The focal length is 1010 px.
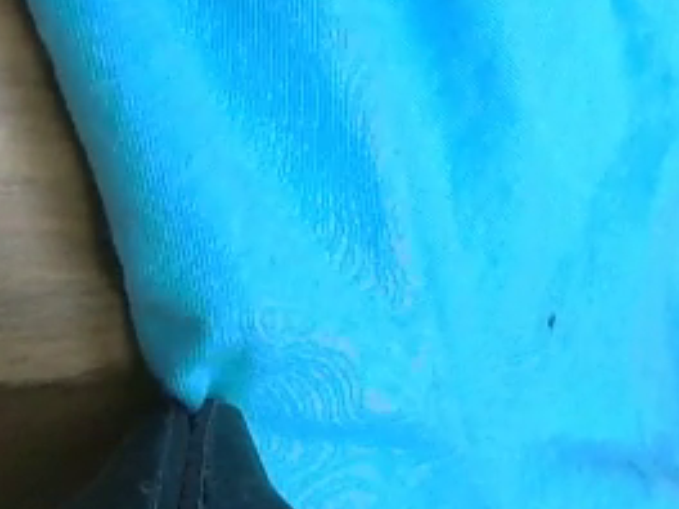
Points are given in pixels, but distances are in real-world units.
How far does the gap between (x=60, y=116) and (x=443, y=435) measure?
0.310 ft

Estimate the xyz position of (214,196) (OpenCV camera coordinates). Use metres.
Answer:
(-0.017, -0.008, 0.135)

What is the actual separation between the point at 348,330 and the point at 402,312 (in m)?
0.01

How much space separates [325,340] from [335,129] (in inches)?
1.27

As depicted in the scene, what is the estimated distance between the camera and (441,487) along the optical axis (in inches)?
7.47

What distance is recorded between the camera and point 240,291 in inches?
5.55

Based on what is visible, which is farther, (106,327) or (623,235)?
(623,235)

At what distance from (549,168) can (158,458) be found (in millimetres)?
111

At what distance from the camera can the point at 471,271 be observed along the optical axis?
0.18 meters

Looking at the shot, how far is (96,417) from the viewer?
139 millimetres

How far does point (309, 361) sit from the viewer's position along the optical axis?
0.15 metres

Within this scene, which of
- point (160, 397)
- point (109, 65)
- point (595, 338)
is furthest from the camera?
point (595, 338)

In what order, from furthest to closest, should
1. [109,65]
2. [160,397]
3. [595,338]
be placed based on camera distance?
[595,338]
[160,397]
[109,65]

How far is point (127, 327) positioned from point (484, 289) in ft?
0.24

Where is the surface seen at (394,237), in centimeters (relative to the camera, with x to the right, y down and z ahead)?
(0.8, -0.2, 16.0)

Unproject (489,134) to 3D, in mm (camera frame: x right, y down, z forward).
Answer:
(25, -20, 178)

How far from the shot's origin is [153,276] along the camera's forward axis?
134 mm

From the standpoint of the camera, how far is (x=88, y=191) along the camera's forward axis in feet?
0.42

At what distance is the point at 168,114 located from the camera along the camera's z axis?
0.13 m

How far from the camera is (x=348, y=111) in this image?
146 mm

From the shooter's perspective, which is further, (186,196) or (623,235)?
(623,235)

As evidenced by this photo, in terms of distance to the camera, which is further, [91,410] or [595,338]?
[595,338]

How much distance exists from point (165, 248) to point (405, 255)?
45 mm
